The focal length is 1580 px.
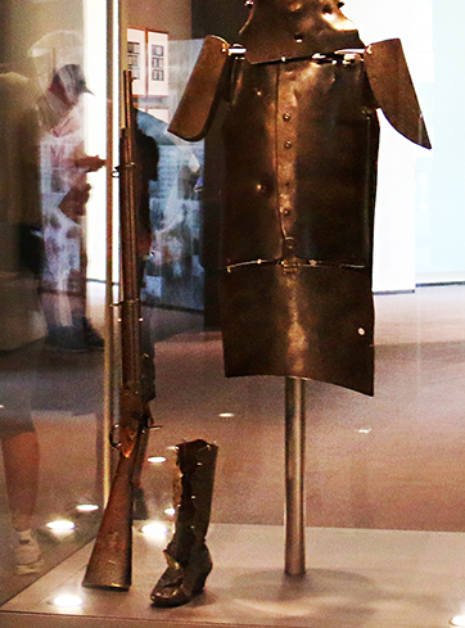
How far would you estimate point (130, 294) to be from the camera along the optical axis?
3.51 meters

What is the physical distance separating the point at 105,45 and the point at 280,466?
1.05 m

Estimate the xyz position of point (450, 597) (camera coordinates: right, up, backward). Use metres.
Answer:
(0.45, -0.59, -3.34)

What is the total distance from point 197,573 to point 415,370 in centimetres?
65

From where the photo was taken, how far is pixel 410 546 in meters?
3.58

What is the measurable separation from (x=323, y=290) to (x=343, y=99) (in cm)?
41

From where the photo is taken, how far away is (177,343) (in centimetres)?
363

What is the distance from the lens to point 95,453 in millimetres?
3680

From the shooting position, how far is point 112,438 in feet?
11.6

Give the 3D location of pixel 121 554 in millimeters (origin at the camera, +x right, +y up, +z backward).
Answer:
(-240, -518, -3445)

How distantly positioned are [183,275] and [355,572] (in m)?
0.76

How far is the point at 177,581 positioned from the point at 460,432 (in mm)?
688

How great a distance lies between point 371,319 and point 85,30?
91 centimetres

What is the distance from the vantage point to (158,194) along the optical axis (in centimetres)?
355

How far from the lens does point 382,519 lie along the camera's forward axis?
369cm

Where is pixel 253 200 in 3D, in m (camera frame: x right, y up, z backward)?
(0.05, 0.25, -3.44)

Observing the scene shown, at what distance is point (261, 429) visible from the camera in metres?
3.75

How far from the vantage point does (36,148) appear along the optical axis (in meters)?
3.34
